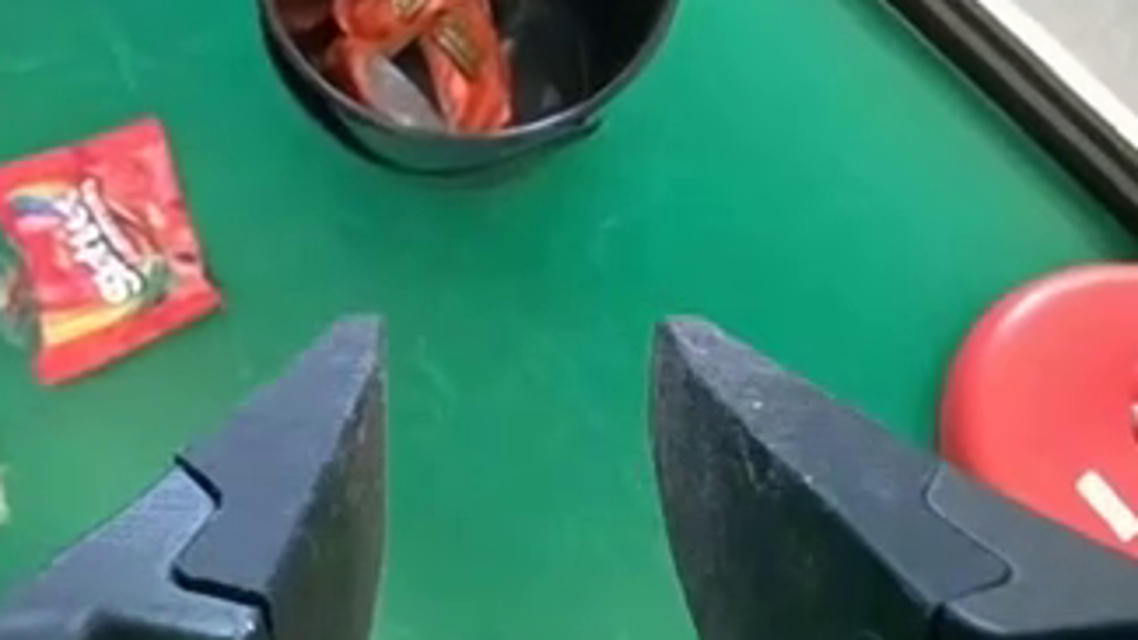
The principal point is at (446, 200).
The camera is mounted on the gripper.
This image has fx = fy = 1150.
(1) Give the position of the red candy packet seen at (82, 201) in the camera frame (x forward, y left, z up), in centimeters.
Solution: 47.0, 14.5, -0.6
